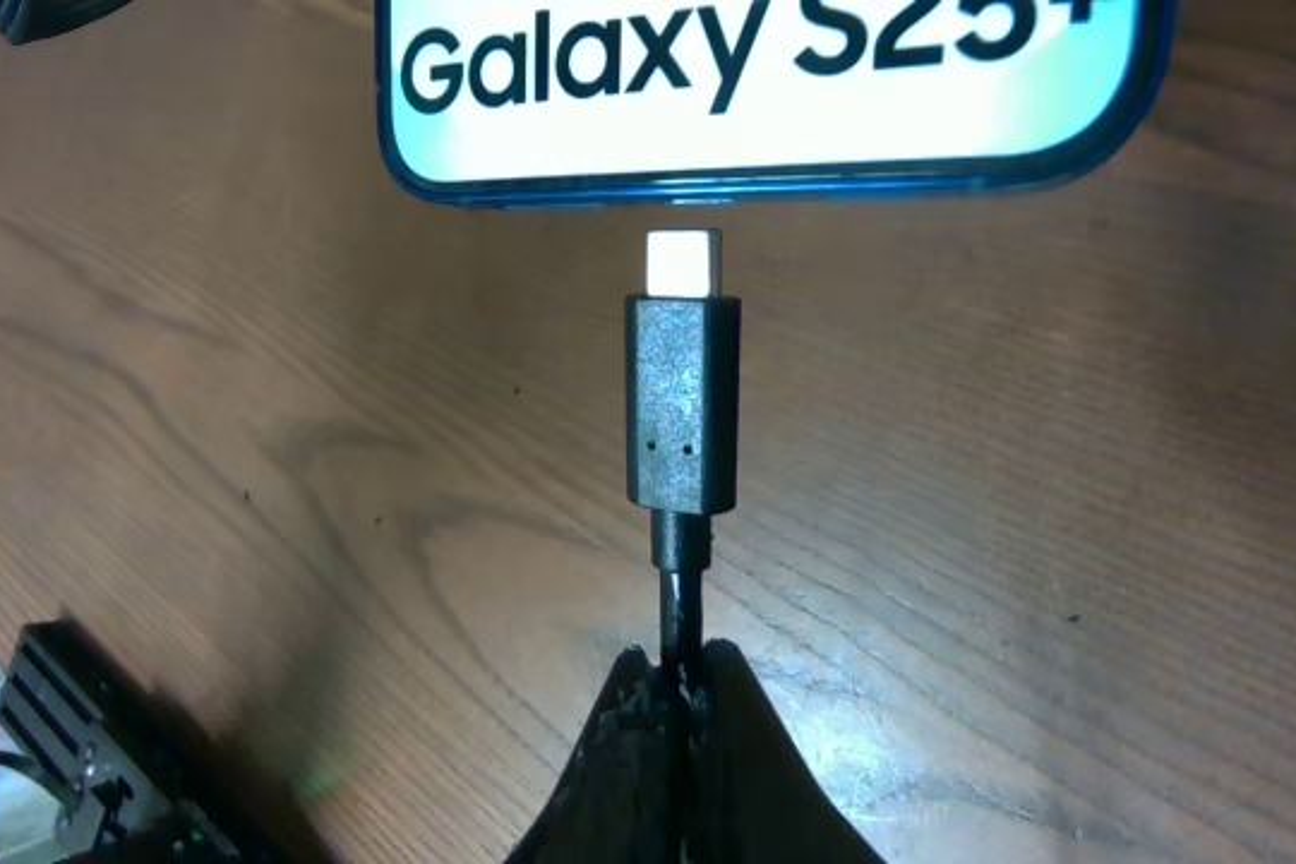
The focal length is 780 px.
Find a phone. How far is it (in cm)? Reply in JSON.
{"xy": [582, 104], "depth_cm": 7.9}
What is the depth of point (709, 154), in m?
0.07
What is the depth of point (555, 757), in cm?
30.6
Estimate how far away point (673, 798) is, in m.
0.06
